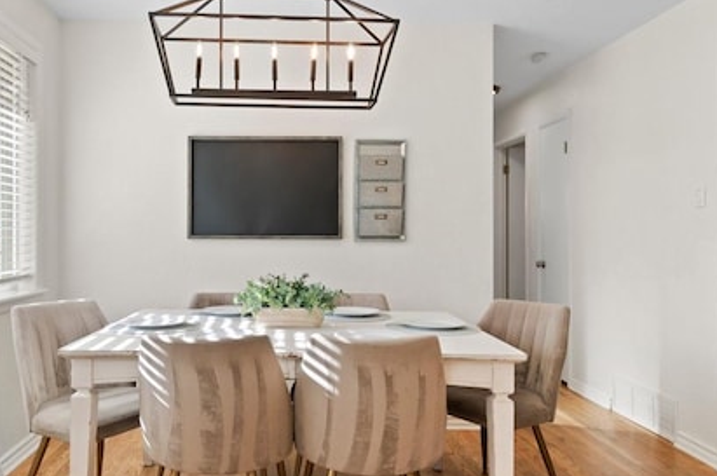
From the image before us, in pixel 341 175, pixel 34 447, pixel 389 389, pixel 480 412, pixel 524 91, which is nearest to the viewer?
pixel 389 389

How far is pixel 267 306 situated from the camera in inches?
102

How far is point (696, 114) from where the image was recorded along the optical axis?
11.4ft

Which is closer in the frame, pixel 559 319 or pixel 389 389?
pixel 389 389

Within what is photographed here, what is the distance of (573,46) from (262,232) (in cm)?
244

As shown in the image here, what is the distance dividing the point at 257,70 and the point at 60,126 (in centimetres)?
123

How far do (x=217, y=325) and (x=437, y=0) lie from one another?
2.15 metres

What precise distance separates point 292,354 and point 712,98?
262cm

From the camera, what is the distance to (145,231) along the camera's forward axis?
144 inches

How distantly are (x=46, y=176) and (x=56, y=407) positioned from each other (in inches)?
63.5

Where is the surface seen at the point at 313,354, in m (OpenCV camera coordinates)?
(-0.15, 0.37, 2.00)

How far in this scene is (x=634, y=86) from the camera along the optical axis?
406cm

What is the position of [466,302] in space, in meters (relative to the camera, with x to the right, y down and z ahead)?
(0.65, 0.39, 3.89)

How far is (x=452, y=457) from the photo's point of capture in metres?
3.28

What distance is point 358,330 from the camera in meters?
2.52

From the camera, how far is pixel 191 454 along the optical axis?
191cm

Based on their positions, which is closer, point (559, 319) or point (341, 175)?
point (559, 319)

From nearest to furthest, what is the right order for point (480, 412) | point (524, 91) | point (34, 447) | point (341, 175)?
1. point (480, 412)
2. point (34, 447)
3. point (341, 175)
4. point (524, 91)

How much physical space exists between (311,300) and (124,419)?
33.8 inches

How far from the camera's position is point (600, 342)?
14.6 ft

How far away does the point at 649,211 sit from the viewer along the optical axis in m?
3.91

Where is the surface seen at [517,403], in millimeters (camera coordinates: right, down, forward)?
(622, 659, 2571)

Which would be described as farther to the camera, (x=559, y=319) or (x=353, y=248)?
(x=353, y=248)
